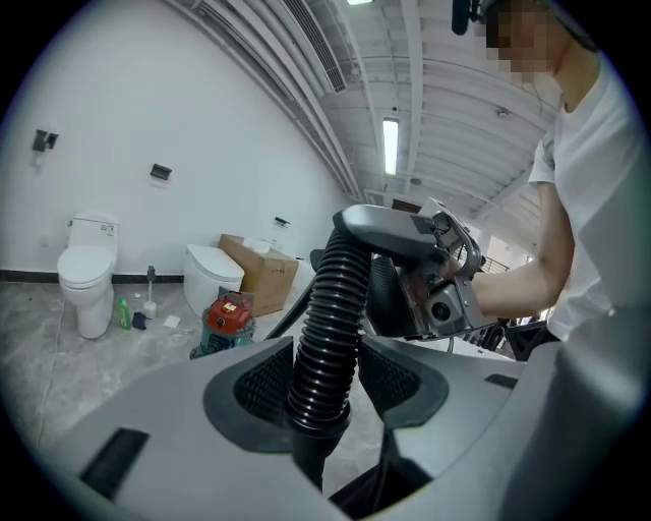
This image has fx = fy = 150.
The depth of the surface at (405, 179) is 255.7 cm.
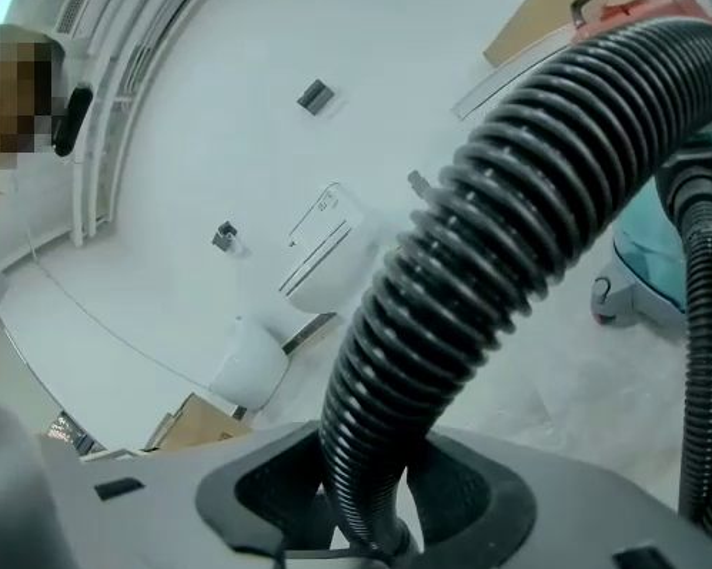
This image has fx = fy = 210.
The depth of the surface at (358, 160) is 118.3 cm.
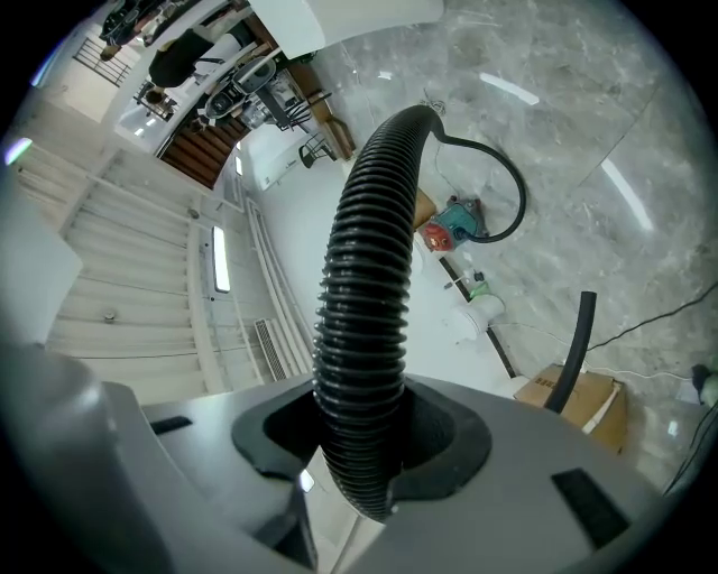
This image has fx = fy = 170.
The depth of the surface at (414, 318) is 233.5 cm.
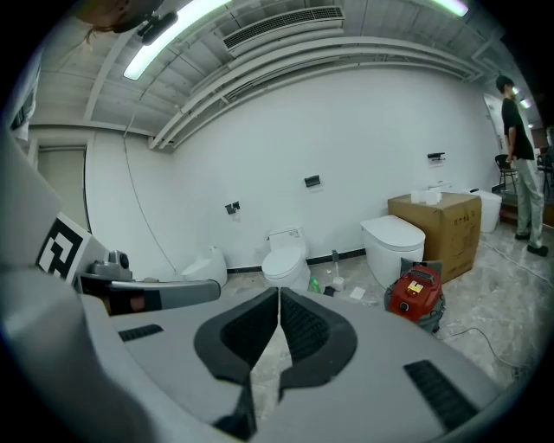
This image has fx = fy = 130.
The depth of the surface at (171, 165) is 191.3 cm.
